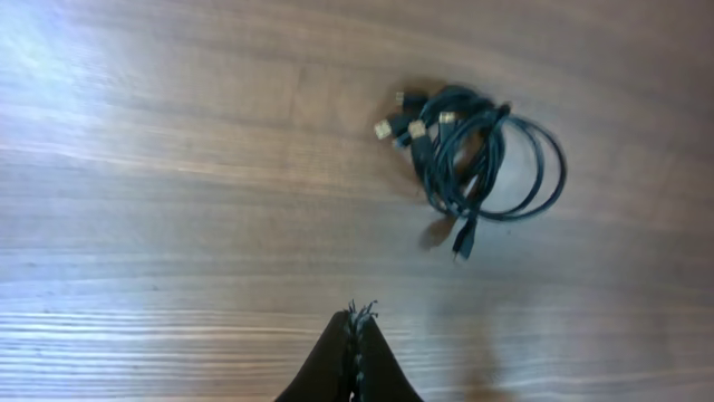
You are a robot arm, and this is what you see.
In this photo, of the spot at x=414, y=379 and the spot at x=89, y=142, the one closer to the camera is the spot at x=89, y=142.
Seen from the camera, the spot at x=473, y=109 lies at a depth of 31.3 cm.
The spot at x=601, y=78 is at a depth of 38.5 cm.
The spot at x=491, y=130 lies at a distance from the spot at x=414, y=379 of about 28.8 cm.
The spot at x=491, y=130 is at a depth of 32.8 cm.
The camera sees the spot at x=252, y=274 at a depth of 32.5 cm.
The 3D distance between the spot at x=252, y=274 and the spot at x=473, y=109 comes to 24.3 cm.
Taking depth into account, the spot at x=89, y=142 and the spot at x=601, y=78 are 48.3 cm apart.
